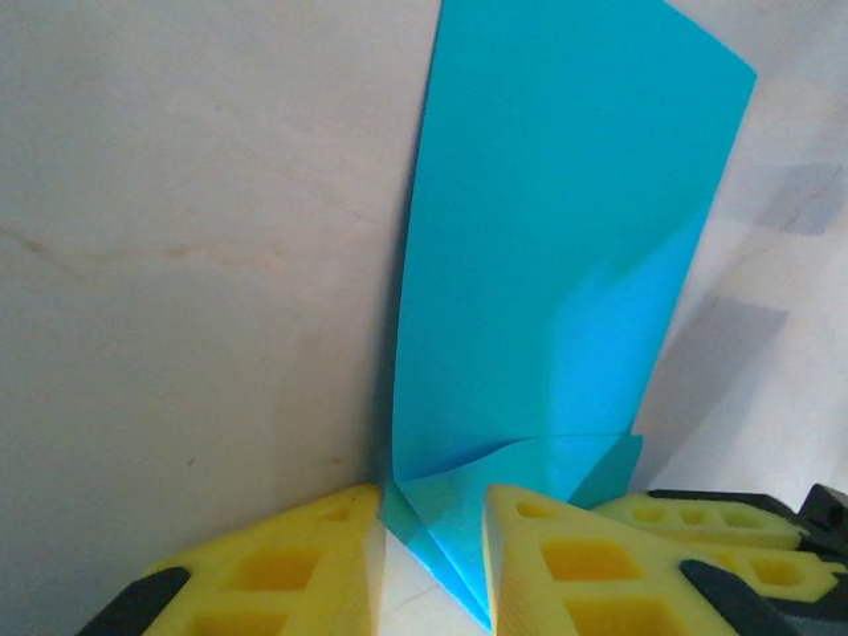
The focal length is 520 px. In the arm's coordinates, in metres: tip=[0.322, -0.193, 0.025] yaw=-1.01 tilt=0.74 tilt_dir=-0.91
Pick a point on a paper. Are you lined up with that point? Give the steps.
Paper: pixel (581, 118)
Going straight down, the gripper lands at: (408, 491)
Gap right in the image ≈ 0.045 m
Gap up in the image ≈ 0.065 m
Image right, in the arm's axes = (cos(yaw), sin(yaw)) = (cos(-1.01), sin(-1.01)) = (0.532, -0.847)
Image up, in the arm's axes = (-sin(yaw), cos(yaw)) = (0.847, 0.532)
Move = gap right · image right + gap up · image up = 0.045 · (0.532, -0.847) + 0.065 · (0.847, 0.532) = (0.079, -0.004) m
Goal = tip + move = (0.322, -0.193) + (0.079, -0.004) = (0.401, -0.197) m
Distance to move = √(0.079² + (-0.004)²) = 0.079 m
Lined up (within 0.02 m)? 0.079 ≥ 0.02, so no
